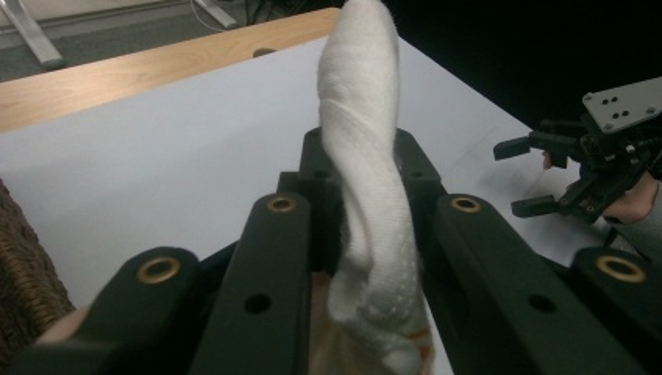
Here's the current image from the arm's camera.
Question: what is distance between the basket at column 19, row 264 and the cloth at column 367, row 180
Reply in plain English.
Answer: 16.5 centimetres

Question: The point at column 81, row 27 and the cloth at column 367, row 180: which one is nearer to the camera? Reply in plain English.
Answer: The cloth at column 367, row 180 is closest.

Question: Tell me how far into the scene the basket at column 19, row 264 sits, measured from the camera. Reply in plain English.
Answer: That's 15.0 centimetres.

